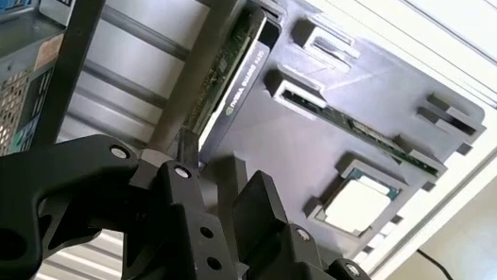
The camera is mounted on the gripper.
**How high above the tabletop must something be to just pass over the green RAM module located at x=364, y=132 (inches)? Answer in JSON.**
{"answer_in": 1.1}

